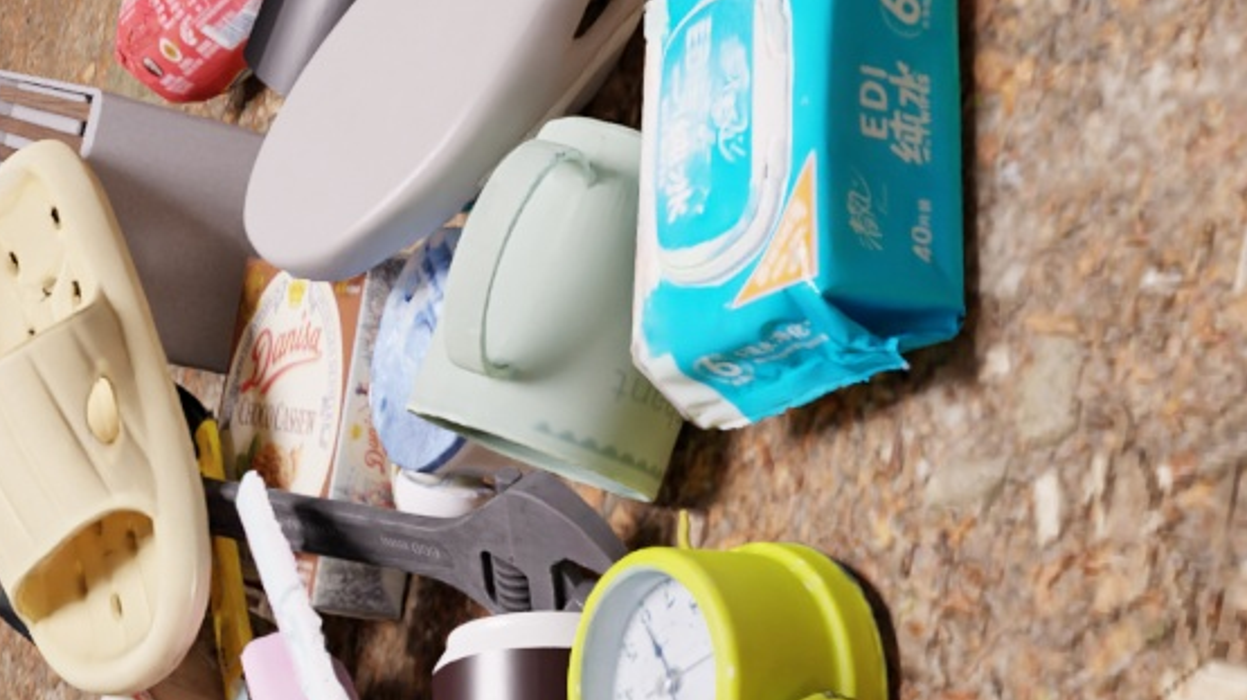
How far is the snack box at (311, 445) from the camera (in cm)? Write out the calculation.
Edges: (304, 279), (323, 613)
Actual span ≈ 14.1 cm
Apparent span = √((323 − 304)² + (613 − 279)²) = 335 px
Focal length ≈ 2070 px
Depth = focal length × actual span ÷ apparent span = 2070 × 14.1 ÷ 335 = 87.1 cm
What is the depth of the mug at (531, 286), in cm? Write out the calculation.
Edges: (569, 116), (571, 482)
Actual span ≈ 11.3 cm
Apparent span = √((571 − 569)² + (482 − 116)²) = 366 px
Depth = focal length × actual span ÷ apparent span = 2070 × 11.3 ÷ 366 = 63.9 cm
